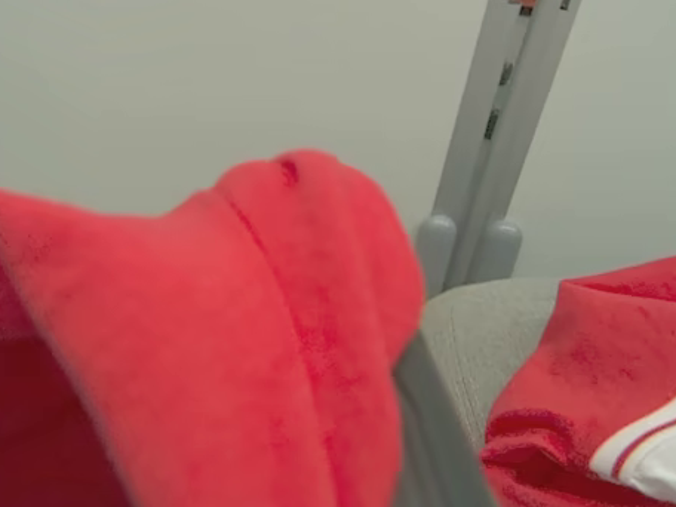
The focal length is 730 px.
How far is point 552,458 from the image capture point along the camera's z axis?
33.1 cm

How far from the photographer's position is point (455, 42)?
65.8 centimetres

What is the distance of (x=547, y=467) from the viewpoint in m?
0.333

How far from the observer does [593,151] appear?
2.397 ft

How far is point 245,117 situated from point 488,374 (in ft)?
1.217

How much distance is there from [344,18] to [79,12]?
0.790ft

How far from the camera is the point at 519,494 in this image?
32.7 cm

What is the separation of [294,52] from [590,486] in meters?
0.456

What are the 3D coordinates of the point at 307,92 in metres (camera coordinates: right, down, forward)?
(-0.029, -0.152, 0.675)

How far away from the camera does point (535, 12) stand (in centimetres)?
65.6

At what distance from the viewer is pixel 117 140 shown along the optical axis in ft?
2.263

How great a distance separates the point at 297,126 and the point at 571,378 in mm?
404

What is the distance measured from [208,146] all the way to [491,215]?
298 millimetres

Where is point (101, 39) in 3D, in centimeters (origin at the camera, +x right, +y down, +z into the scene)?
(-21.7, -19.5, 63.3)

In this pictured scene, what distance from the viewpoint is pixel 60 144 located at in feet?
2.257

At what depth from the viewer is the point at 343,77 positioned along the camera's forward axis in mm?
670

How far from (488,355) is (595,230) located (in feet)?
1.313

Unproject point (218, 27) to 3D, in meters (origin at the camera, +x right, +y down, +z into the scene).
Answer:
(-0.108, -0.205, 0.634)
